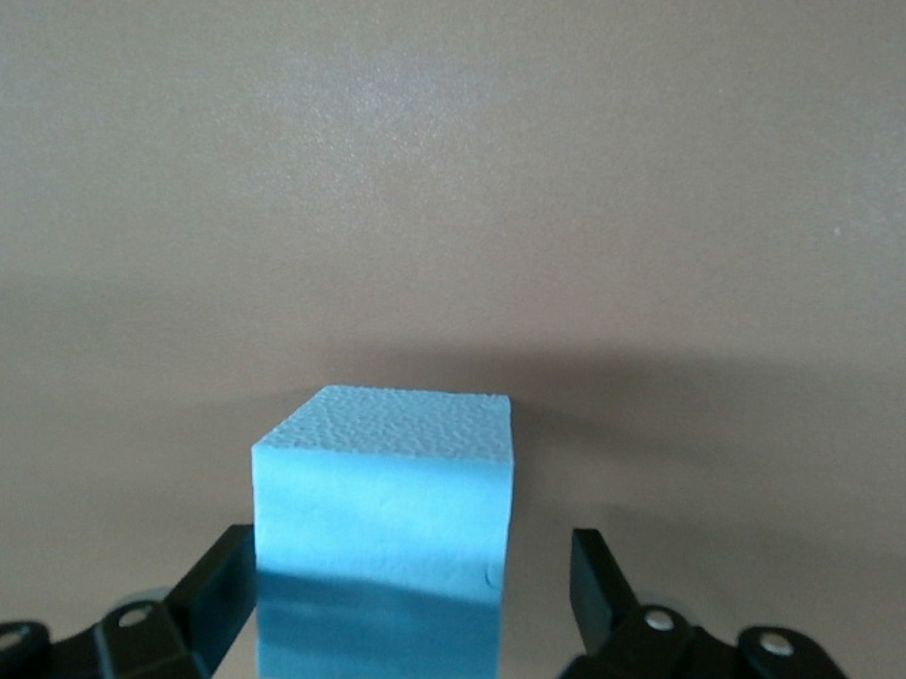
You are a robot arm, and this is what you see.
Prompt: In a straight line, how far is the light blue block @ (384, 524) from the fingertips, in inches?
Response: 2

